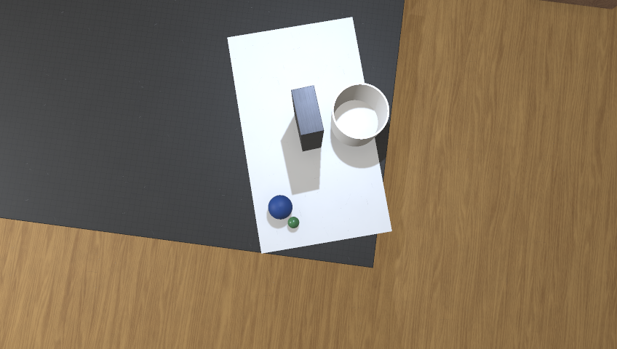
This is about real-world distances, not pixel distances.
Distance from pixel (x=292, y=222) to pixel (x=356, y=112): 307 millimetres
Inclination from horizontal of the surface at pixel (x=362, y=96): 88 degrees
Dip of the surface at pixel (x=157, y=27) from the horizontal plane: 0 degrees
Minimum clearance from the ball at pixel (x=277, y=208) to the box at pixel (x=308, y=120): 115 millimetres
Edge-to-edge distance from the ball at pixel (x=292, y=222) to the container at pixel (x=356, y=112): 209 millimetres
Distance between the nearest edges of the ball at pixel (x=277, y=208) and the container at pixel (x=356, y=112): 183 millimetres
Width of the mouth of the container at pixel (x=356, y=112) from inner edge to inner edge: 116 millimetres
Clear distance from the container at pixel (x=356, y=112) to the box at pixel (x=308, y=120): 31 millimetres
